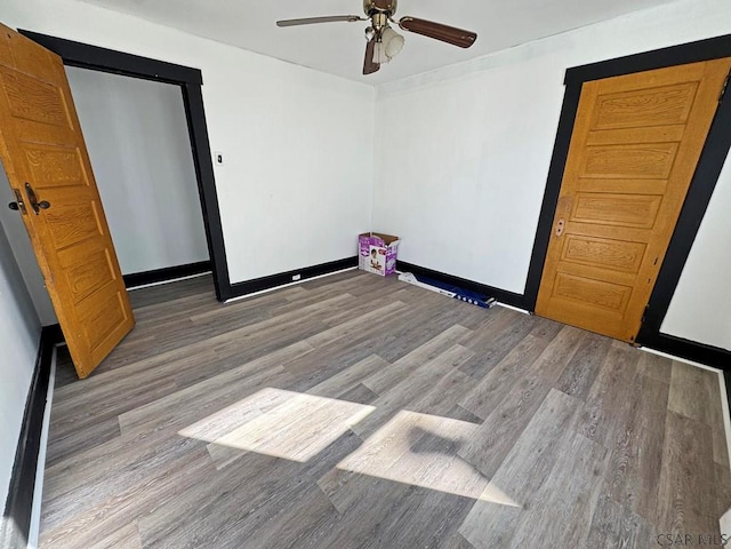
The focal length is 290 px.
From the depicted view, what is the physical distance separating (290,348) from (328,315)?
0.61 metres

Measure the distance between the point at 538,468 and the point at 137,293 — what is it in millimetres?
3929

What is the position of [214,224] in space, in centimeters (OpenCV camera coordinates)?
(-148, -49, 288)

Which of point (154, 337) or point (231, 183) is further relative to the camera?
point (231, 183)

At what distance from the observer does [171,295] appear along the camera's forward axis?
3230 millimetres

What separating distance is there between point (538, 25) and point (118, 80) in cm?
391

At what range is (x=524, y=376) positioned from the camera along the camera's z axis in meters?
2.05

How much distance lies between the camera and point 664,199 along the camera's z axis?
2.12 m

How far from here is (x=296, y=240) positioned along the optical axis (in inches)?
141

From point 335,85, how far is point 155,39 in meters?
1.76

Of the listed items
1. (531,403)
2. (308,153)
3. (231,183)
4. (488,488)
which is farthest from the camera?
(308,153)

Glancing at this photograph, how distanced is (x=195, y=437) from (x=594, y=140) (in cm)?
344

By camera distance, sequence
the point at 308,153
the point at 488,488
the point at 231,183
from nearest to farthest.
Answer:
the point at 488,488 → the point at 231,183 → the point at 308,153

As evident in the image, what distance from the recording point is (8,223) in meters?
2.07

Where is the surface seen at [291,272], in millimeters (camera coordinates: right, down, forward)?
(-906, -21, 3617)

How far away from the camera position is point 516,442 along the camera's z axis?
1.57 metres

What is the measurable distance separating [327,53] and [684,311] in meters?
3.64

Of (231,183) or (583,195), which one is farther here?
(231,183)

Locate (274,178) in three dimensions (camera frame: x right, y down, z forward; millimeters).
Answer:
(-990, -1040, 3207)

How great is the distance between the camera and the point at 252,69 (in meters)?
2.82

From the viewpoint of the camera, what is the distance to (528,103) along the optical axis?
2633mm

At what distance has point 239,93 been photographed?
2785mm

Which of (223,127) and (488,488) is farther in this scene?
(223,127)
